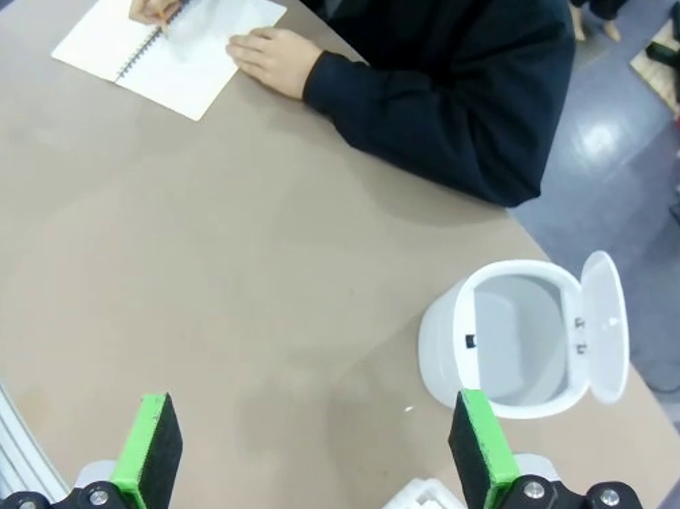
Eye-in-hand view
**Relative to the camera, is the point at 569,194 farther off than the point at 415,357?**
Yes.

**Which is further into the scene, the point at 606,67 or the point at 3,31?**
The point at 606,67.

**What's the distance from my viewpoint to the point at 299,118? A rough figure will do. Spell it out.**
Fifty-seven centimetres.

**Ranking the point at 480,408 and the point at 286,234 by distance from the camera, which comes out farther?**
The point at 286,234.

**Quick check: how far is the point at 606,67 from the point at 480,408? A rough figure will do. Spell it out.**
Two hundred seven centimetres.

